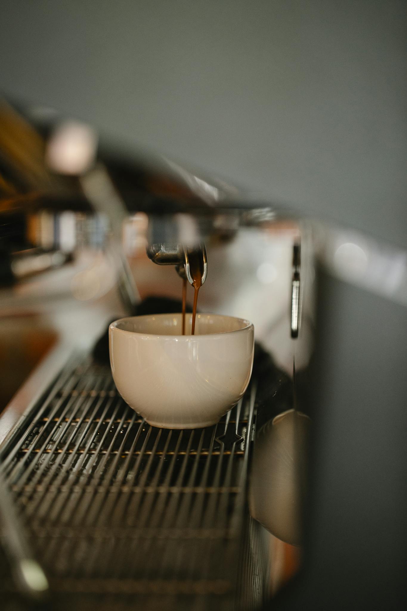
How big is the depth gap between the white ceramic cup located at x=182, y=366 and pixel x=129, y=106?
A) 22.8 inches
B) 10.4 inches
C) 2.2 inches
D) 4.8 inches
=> D)
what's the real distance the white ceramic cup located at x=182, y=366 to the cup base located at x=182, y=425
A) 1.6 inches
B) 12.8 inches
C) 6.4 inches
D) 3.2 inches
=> A)
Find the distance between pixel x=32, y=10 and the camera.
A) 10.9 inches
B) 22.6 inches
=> A)
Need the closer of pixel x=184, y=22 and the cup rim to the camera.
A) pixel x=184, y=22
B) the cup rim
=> A)
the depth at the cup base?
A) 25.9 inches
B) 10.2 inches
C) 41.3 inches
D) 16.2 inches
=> D)
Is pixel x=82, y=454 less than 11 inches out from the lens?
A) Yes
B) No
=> B)
